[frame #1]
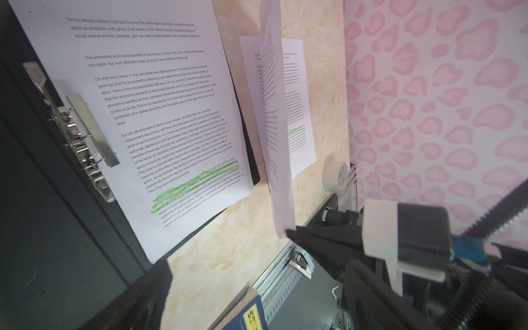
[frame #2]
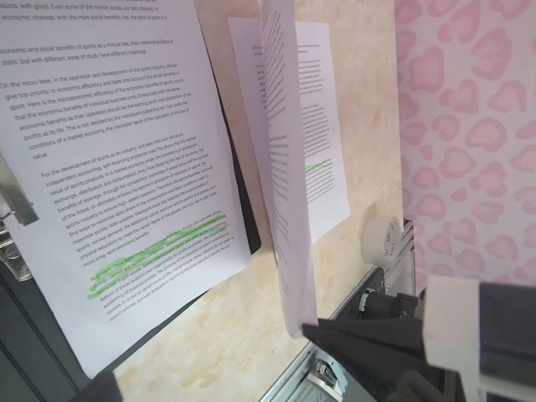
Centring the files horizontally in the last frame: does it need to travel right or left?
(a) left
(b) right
b
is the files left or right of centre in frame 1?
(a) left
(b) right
a
